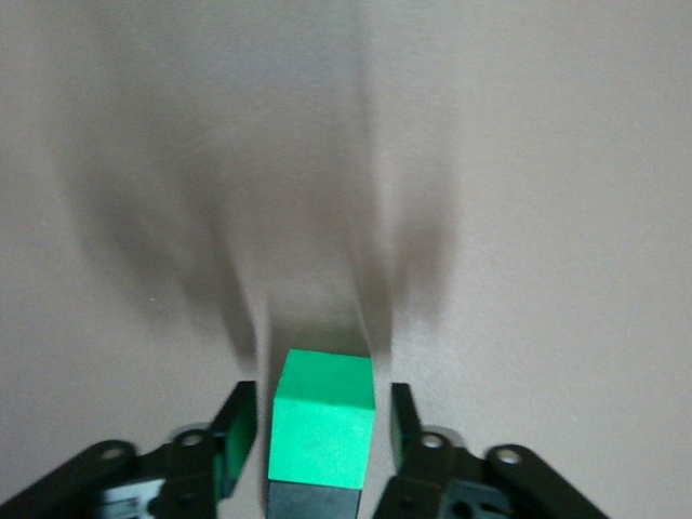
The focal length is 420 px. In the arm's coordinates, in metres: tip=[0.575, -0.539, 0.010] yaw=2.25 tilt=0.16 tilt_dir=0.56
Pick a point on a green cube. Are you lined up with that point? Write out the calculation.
Green cube: at (322, 424)
Going straight down, the gripper lands at: (322, 422)
Offset right in the picture ≈ 0.004 m
Offset up in the picture ≈ 0.020 m
Picture right, in the arm's axes = (cos(yaw), sin(yaw)) = (cos(2.25), sin(2.25)) = (-0.628, 0.778)
Picture up, in the arm's axes = (-sin(yaw), cos(yaw)) = (-0.778, -0.628)
Move = offset right × picture right + offset up × picture up = 0.004 × (-0.628, 0.778) + 0.020 × (-0.778, -0.628) = (-0.018, -0.009) m
New position = tip + move = (0.575, -0.539) + (-0.018, -0.009) = (0.557, -0.548) m
Length of the move = √((-0.018)² + (-0.009)²) = 0.02012 m
Lined up (within 0.02 m)? 0.02012 ≥ 0.02, so no
